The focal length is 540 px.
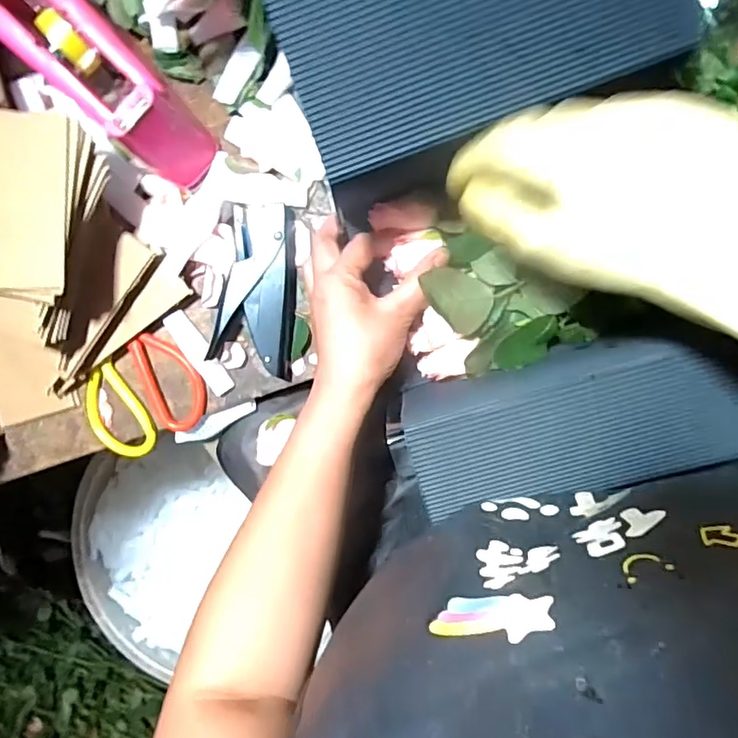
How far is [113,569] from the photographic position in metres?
1.03

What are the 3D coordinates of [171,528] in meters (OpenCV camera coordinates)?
(-0.370, 0.296, 1.012)

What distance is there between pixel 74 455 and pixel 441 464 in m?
0.38

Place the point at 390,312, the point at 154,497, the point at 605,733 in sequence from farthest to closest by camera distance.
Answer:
the point at 154,497
the point at 390,312
the point at 605,733

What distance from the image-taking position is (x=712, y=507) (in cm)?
23.4

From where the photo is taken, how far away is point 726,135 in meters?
0.24

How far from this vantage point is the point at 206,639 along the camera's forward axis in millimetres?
345

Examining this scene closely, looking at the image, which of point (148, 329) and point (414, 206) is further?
point (148, 329)

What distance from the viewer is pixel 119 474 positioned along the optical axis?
1.00 m

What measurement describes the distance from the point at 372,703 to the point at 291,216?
383 mm

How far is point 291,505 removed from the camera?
14.44 inches

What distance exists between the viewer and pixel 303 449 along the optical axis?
0.38 metres

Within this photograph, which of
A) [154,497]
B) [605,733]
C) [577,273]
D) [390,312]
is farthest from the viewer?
[154,497]

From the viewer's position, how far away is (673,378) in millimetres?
328

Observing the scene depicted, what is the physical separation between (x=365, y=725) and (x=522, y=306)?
0.29 metres

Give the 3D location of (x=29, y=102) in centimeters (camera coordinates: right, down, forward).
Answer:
(-30.0, -23.6, 46.0)

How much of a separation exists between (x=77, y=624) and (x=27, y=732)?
438mm

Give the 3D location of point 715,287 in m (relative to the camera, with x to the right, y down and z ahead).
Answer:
(0.147, -0.035, 0.236)

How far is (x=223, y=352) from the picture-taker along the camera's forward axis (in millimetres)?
504

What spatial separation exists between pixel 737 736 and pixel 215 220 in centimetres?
47.1

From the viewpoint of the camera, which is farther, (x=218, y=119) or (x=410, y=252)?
(x=218, y=119)

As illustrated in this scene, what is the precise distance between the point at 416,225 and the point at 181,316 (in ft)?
0.79

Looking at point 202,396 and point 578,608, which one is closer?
point 578,608
